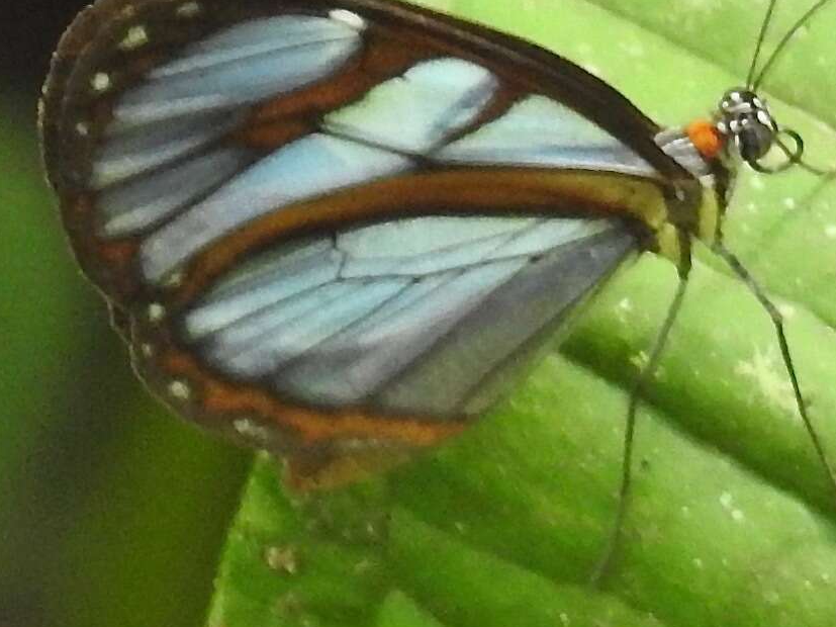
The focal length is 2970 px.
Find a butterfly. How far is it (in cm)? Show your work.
Position in the image: (372, 198)
Opposite edges: (62, 205), (805, 163)
Size in pixels = sqrt((805 - 62)^2 + (205 - 163)^2) = 744 px
Real size: about 2.6 cm
Depth = focal length * real size / size in pixels = 2970 * 2.6 / 744 = 10.4 cm
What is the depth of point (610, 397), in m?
0.100
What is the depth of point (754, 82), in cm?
10.1
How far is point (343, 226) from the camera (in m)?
0.107
